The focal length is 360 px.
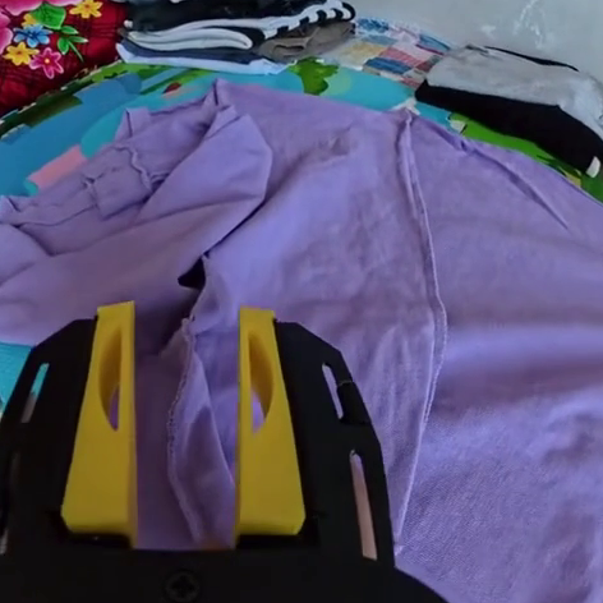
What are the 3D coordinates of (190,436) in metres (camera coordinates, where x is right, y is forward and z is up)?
(-0.063, 0.200, -0.081)

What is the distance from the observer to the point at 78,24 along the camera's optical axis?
56.7 centimetres

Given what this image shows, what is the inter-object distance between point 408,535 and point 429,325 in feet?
0.45

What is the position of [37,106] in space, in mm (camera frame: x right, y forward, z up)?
(-504, 533, 415)

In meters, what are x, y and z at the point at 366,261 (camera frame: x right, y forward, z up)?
(0.055, 0.307, 0.033)

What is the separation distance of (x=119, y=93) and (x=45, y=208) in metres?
0.35

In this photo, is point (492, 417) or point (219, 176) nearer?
point (492, 417)

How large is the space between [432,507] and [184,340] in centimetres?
19.6

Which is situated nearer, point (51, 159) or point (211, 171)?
point (211, 171)

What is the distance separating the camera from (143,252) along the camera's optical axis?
0.959 ft

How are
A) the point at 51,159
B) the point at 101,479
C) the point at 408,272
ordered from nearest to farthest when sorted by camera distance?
1. the point at 101,479
2. the point at 408,272
3. the point at 51,159

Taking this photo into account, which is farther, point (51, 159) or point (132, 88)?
point (132, 88)

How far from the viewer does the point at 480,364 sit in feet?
0.82

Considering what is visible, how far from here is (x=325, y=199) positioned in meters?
0.34

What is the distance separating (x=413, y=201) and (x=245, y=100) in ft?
0.91

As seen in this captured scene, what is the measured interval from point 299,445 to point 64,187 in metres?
0.46

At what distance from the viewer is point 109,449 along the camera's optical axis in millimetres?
62

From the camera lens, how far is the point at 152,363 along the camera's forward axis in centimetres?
24.0

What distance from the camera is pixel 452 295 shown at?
0.28 metres

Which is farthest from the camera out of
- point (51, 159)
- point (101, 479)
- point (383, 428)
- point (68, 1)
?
point (68, 1)

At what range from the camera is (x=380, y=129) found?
428 mm

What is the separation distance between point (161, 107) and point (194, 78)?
129 mm

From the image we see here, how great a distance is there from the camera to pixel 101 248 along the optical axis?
29.9 centimetres
